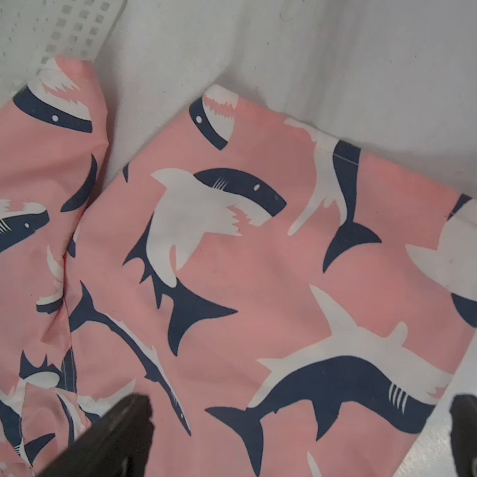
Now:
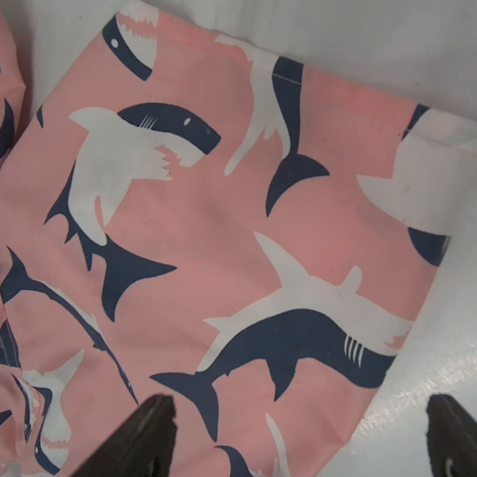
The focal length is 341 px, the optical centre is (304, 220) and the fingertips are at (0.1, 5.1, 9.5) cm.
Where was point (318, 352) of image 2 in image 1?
[362, 397]
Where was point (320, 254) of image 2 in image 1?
[370, 309]
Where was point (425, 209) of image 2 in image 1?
[466, 279]
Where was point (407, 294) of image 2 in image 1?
[448, 350]
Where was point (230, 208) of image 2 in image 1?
[291, 263]
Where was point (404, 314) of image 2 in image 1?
[445, 368]
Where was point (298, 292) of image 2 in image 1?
[347, 340]
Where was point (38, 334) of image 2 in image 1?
[96, 362]
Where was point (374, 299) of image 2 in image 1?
[418, 352]
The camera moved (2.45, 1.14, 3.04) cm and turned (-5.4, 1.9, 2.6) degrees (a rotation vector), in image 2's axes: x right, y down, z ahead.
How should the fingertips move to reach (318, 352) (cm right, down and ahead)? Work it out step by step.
Same point in image 1: (362, 397)
Lens distortion: small
Without the rotation = (362, 397) rotated by (5.4, -1.9, -2.6) degrees = (355, 355)
Shift in x = 355 − 318 = 37 px
Pixels from centre = 355 − 304 = 51 px
Depth = (focal length × move right − pixels from centre × move ahead) / shift = (341 × 2.45 − 51 × 3.04) / 37 = (835.45 − 155.04) / 37 = 680.41 / 37 = 18.4 cm
Right of the camera ≈ 0.8 cm
Down from the camera ≈ 6.7 cm
From the fingertips = (right, down, depth) − fingertips = (0.8, 6.7, 18.4) − (0.1, 5.1, 9.5) = (0.7, 1.6, 8.9) cm
Between the fingers? no
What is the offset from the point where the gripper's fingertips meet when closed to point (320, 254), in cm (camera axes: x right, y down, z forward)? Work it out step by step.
Same point in image 1: (370, 309)
Lens distortion: small
Without the rotation = (370, 309) rotated by (5.4, -1.9, -2.6) degrees = (360, 272)
Shift in x = 360 − 320 = 40 px
Pixels from centre = 360 − 304 = 56 px
Depth = (focal length × move right − pixels from centre × move ahead) / shift = (341 × 2.45 − 56 × 3.04) / 40 = (835.45 − 170.24) / 40 = 665.21 / 40 = 16.6 cm
Right of the camera = (x − centre x) × depth / focal length = (320 − 304) × 16.6 / 341 = 0.8 cm
Down from the camera = (y − centre y) × depth / focal length = (254 − 220) × 16.6 / 341 = 1.7 cm
From the fingertips = (right, down, depth) − fingertips = (0.8, 1.7, 16.6) − (0.1, 5.1, 9.5) = (0.7, -3.4, 7.1) cm
Between the fingers? no
